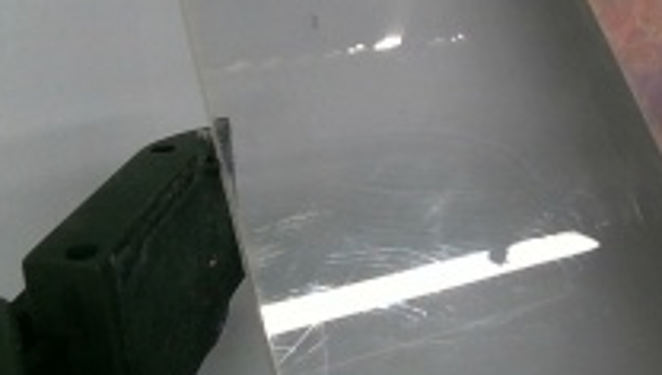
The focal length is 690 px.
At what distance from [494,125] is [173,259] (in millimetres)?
80

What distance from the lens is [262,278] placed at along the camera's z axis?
11.2 cm

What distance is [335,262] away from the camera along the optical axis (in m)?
0.12

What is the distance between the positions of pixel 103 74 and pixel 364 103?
4.6cm

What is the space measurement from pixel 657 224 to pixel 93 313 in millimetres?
115

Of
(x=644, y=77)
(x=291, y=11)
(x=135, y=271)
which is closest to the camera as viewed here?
(x=135, y=271)

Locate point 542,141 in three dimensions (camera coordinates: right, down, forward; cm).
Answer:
(4.5, -1.0, 14.1)

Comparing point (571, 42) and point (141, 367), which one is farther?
point (571, 42)

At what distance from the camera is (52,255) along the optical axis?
7.0 cm

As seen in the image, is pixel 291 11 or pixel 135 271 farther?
pixel 291 11

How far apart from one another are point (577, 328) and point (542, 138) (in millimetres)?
41

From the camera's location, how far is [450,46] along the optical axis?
0.465 ft

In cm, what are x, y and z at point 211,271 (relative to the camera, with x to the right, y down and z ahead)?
(-1.5, 1.1, 9.5)

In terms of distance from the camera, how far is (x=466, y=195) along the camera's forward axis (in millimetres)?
133

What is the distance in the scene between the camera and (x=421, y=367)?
12.2 centimetres

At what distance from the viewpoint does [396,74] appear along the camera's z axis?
0.449 feet

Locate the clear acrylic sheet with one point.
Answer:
(431, 265)

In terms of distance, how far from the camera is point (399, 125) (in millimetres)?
134
